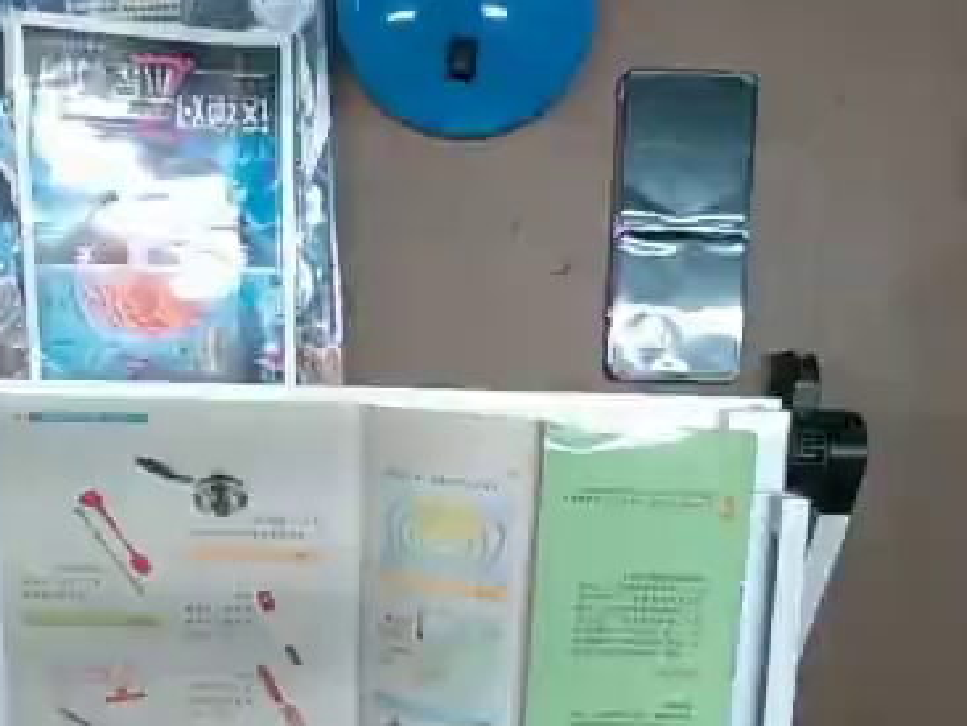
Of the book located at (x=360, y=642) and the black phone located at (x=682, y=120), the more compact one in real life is the black phone.
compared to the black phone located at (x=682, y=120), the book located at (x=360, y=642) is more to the left in this shot.
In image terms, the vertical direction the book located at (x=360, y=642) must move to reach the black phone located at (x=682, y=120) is up.
